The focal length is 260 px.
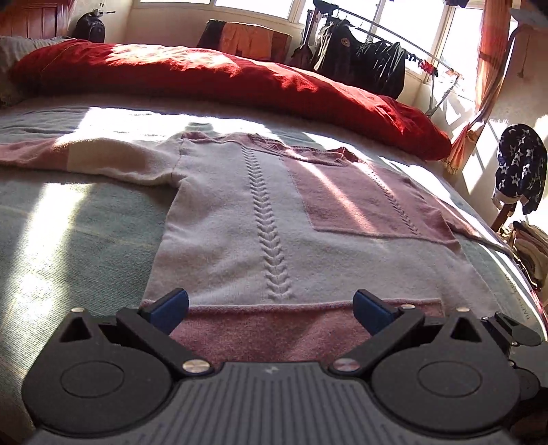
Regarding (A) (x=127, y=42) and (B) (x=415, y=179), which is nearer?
(B) (x=415, y=179)

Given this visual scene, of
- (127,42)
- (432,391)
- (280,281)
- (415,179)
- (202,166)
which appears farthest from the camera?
(127,42)

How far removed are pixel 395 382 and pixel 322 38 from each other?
6.561 feet

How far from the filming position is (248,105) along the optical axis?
682 millimetres

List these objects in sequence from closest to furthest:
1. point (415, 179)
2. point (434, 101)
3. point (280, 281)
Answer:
point (280, 281) → point (415, 179) → point (434, 101)

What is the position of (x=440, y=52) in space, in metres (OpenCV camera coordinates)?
(1.863, -1.972, 1.818)

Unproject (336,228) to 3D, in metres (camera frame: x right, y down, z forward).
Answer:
(0.074, -0.003, 0.284)

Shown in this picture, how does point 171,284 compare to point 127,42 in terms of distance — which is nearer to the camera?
point 171,284

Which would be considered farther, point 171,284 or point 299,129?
point 299,129

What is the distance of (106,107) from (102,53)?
0.37m

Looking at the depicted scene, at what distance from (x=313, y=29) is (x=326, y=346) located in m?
2.22

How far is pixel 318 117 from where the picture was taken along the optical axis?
72.9cm

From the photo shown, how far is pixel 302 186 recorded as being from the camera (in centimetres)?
34.4

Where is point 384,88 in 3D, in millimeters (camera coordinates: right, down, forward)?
(811, -1021, 1489)

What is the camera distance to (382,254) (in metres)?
0.27

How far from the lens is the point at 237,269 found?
0.20 metres

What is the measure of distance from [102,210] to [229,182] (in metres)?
0.15

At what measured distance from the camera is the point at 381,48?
1659 millimetres

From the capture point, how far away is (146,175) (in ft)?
0.90

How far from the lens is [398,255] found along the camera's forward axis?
278 millimetres

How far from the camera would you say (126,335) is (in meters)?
0.08

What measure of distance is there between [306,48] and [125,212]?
2.00m

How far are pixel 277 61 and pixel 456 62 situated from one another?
186.3cm
